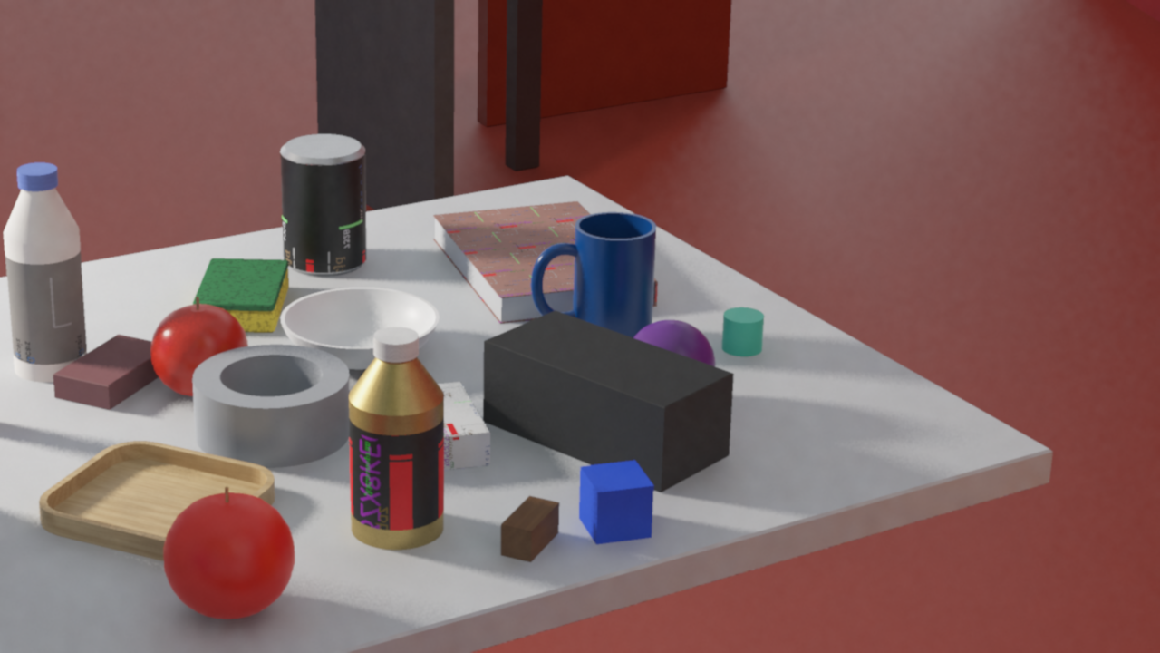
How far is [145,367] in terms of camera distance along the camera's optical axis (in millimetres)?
1762

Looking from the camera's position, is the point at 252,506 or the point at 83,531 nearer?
the point at 252,506

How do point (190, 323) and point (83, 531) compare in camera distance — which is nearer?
point (83, 531)

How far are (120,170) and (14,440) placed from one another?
10.015 feet

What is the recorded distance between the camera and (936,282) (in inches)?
165.28

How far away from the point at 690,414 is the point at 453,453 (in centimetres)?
17.5

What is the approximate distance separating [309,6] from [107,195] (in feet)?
4.88

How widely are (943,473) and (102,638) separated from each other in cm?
62.5

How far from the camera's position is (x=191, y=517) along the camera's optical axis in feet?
4.66

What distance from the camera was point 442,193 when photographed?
13.909 feet

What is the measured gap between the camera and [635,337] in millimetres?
1738

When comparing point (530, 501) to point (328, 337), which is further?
point (328, 337)

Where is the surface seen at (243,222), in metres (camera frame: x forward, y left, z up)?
(4.395, 0.657, 0.202)

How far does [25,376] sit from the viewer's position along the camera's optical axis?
1773mm

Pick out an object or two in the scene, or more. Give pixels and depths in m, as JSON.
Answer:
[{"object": "mug", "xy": [607, 271], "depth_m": 1.814}, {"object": "block", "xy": [615, 501], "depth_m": 1.541}]

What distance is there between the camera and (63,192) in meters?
4.53

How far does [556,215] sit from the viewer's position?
2077 mm

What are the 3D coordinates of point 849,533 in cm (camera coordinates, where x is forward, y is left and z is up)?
(162.0, -19.4, -14.9)
